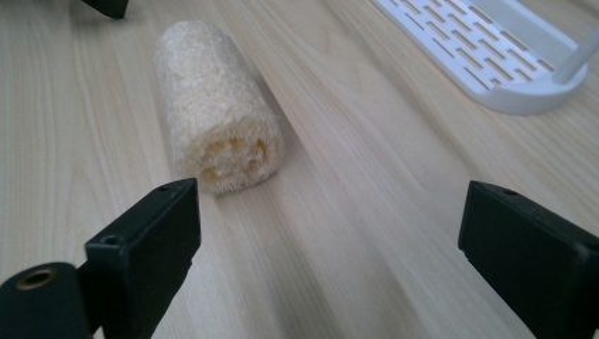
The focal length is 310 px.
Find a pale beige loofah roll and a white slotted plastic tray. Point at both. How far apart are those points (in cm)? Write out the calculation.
Pale beige loofah roll: pixel (221, 119), depth ≈ 12.0 cm
White slotted plastic tray: pixel (500, 51), depth ≈ 19.6 cm
Gap across the image ≈ 17.0 cm
Depth gap = 19.6 - 12.0 = 7.6 cm
Total distance = sqrt(gap across the image^2 + depth gap^2) = sqrt(17.0^2 + 7.6^2) = 18.6 cm
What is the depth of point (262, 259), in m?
0.14
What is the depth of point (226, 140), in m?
0.13
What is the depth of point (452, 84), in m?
0.19
